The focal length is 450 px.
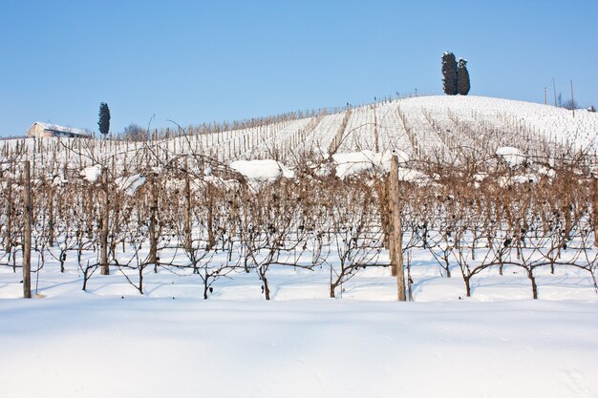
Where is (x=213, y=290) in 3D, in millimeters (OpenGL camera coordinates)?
(-773, -829, -4094)

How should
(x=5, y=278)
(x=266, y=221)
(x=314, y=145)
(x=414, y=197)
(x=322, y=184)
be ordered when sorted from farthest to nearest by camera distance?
(x=314, y=145)
(x=414, y=197)
(x=266, y=221)
(x=322, y=184)
(x=5, y=278)

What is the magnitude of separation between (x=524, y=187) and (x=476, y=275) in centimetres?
386

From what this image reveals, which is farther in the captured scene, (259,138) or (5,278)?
(259,138)

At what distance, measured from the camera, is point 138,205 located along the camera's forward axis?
328 inches

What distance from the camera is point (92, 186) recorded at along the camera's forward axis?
6598 mm

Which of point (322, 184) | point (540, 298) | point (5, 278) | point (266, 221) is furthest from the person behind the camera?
point (266, 221)

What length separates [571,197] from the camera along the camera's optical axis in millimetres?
7188

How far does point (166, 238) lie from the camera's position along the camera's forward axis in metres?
8.95

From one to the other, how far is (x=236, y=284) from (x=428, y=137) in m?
26.6

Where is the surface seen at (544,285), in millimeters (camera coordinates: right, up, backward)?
(2173, -771, -4016)

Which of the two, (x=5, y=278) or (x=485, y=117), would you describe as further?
(x=485, y=117)

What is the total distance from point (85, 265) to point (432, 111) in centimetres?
3987

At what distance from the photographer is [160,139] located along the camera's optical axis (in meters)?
33.6

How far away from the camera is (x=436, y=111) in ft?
136

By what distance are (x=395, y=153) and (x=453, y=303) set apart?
4.92 ft

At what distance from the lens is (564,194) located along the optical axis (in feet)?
23.2

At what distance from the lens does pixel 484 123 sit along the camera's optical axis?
34.7m

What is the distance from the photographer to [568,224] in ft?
21.9

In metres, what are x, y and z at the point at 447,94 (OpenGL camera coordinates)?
(18.68, 13.09, -56.94)

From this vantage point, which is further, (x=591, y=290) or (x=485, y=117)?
(x=485, y=117)

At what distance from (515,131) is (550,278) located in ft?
99.8

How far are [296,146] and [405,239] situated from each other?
2021cm
